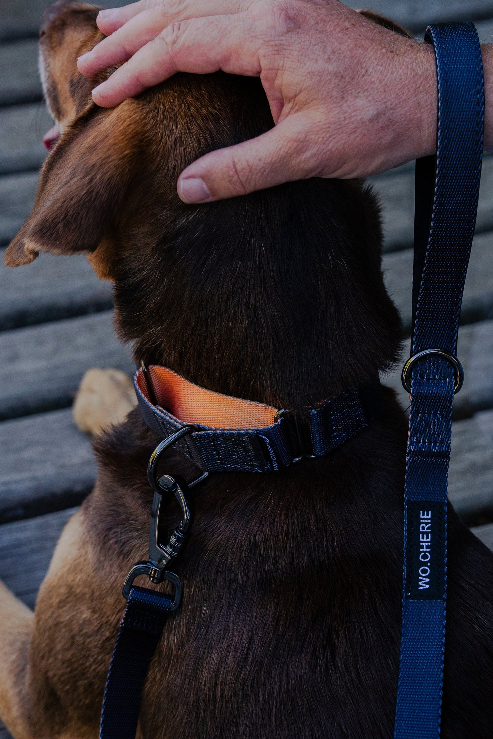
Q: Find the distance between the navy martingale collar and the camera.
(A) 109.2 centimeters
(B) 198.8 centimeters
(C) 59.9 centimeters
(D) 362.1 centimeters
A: C
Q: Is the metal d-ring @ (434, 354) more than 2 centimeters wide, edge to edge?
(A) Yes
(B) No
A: A
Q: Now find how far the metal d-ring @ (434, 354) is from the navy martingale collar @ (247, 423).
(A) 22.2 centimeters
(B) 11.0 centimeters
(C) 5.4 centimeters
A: B
